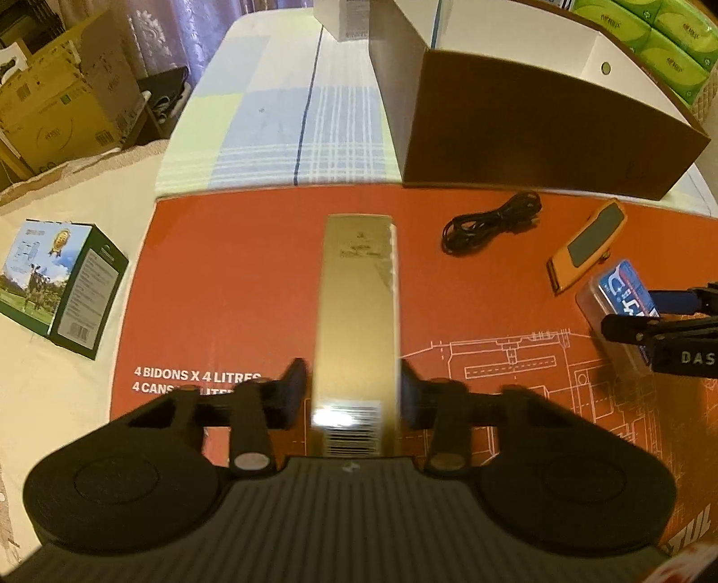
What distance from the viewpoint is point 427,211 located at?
24.7 centimetres

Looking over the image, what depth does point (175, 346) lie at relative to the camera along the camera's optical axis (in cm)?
19.7

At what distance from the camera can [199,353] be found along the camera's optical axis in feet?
0.642

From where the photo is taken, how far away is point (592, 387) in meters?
0.184

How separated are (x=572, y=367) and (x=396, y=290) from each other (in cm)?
15.0

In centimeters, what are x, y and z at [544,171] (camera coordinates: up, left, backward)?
(9.7, -16.4, -23.9)

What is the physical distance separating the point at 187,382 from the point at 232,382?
3.1cm

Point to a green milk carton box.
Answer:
(58, 282)

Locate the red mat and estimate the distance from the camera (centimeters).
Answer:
(234, 277), 22.0 centimeters

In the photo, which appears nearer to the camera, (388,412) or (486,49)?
(388,412)

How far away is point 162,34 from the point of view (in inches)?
38.23

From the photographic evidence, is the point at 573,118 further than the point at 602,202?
No

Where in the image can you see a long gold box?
(359, 305)

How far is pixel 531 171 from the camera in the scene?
0.787 ft

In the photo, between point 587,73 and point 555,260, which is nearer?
point 555,260

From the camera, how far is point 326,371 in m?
0.135

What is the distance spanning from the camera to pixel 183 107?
108.9 cm

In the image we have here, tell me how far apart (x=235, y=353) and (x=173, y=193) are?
0.518ft

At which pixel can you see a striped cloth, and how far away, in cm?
[287, 121], 28.7 cm

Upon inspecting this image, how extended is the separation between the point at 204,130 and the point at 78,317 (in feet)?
1.249

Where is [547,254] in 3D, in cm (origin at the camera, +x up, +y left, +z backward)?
(2.4, -15.5, -23.2)
